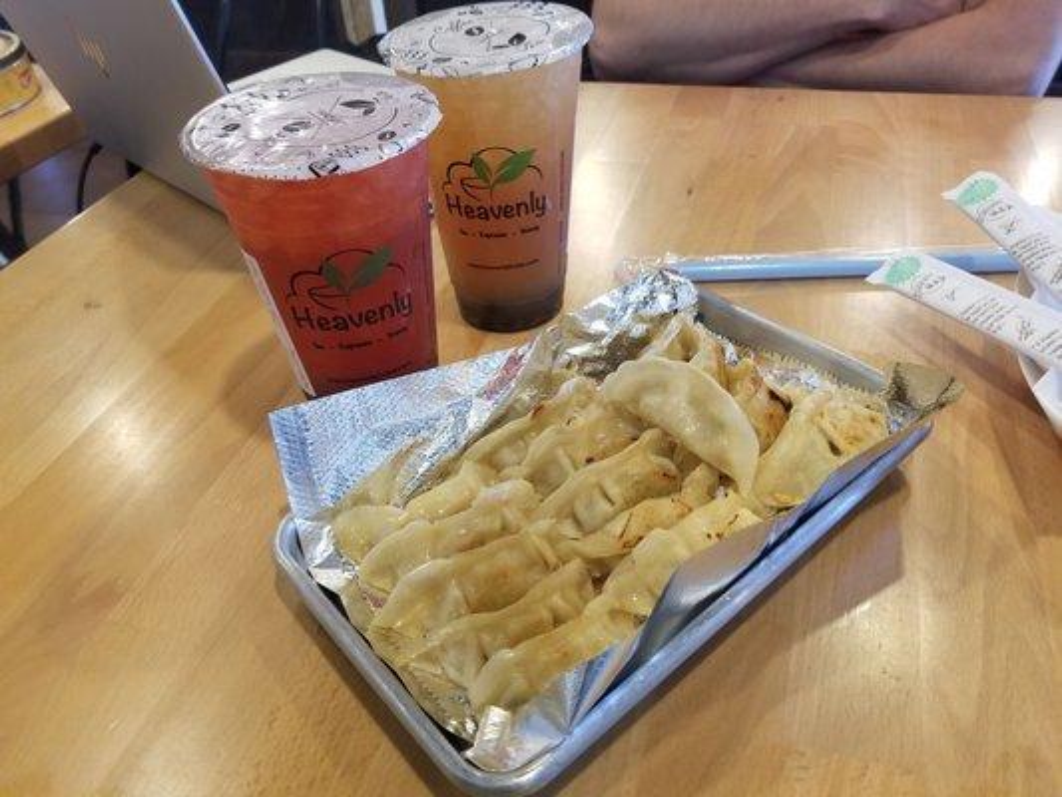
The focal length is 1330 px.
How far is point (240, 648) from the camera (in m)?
0.518
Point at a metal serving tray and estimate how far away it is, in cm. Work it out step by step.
Position in the image: (676, 644)
Edge pixels: (401, 722), (927, 423)
Apparent span = √((927 - 401)² + (722 - 423)²) = 605 px
True span ≈ 22.4 cm
Depth = focal length · true span / apparent span = 1330 · 22.4 / 605 = 49.2 cm
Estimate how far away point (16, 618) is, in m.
0.538
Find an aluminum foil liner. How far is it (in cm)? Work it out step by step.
Position in the image: (503, 389)
Edge pixels: (293, 515), (957, 389)
Apparent span = √((957 - 293)² + (515 - 389)²) = 676 px
True span ≈ 28.9 cm
Depth = focal length · true span / apparent span = 1330 · 28.9 / 676 = 56.9 cm
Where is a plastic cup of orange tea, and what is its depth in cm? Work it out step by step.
Position in the image: (329, 216)
Edge pixels: (289, 80), (377, 379)
Apparent span = √((377 - 289)² + (379 - 80)²) = 312 px
True span ≈ 12.9 cm
Depth = focal length · true span / apparent span = 1330 · 12.9 / 312 = 55.0 cm
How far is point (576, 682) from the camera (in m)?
0.448
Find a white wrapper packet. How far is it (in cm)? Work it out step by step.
Position in the image: (977, 305)
Edge pixels: (885, 264), (1061, 343)
Apparent span = √((1061 - 885)² + (343 - 264)²) = 193 px
True span ≈ 8.6 cm
Depth = focal length · true span / apparent span = 1330 · 8.6 / 193 = 59.3 cm
